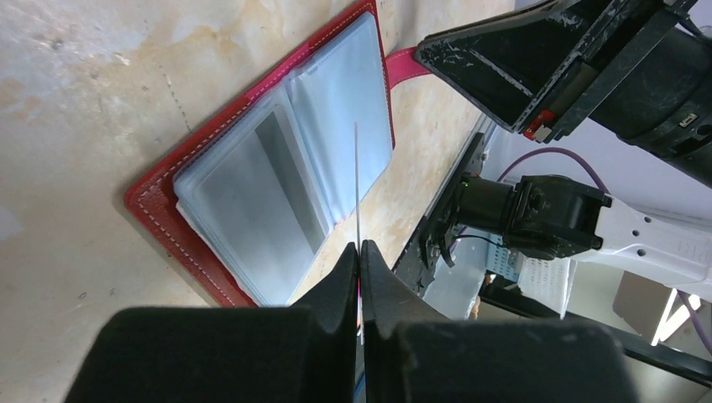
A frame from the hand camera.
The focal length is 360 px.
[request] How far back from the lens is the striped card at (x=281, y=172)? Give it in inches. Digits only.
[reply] 6.3
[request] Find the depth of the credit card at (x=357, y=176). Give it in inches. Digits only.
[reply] 8.7
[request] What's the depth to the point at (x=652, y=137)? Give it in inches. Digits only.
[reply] 7.8
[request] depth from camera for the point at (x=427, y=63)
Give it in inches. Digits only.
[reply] 9.1
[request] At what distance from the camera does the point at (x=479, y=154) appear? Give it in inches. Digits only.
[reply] 19.3
